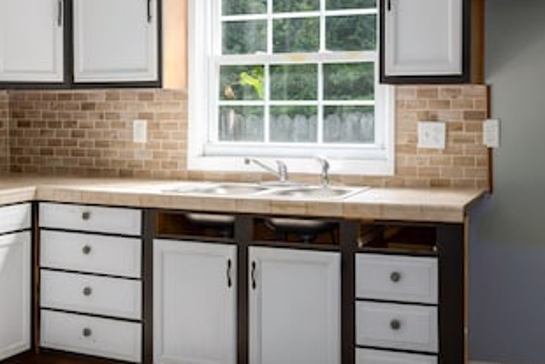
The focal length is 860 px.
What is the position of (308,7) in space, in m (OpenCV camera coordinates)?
(0.19, -0.90, 4.45)

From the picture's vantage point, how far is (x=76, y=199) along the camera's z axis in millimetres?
4023

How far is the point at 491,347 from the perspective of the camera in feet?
13.4

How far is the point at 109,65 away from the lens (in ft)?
14.3

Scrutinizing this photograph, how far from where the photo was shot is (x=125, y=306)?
4.01m

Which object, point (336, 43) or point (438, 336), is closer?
point (438, 336)

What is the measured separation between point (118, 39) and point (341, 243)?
162 centimetres

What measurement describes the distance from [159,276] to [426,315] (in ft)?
3.93

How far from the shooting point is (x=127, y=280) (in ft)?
13.1

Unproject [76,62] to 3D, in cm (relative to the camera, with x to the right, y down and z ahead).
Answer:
(-103, -62, 440)

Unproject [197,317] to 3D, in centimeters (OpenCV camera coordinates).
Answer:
(-34, 60, 388)

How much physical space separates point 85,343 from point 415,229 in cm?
164

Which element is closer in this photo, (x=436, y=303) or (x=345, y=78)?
(x=436, y=303)

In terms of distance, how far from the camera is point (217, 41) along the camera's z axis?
4.63 m

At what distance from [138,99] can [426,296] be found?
2005 millimetres

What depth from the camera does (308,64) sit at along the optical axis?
4.47 m

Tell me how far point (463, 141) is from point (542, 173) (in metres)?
0.37

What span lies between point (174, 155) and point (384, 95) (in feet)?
3.82

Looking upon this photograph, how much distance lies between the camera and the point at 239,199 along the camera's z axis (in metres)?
3.70

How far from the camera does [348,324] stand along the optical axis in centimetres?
363

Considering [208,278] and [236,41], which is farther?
[236,41]
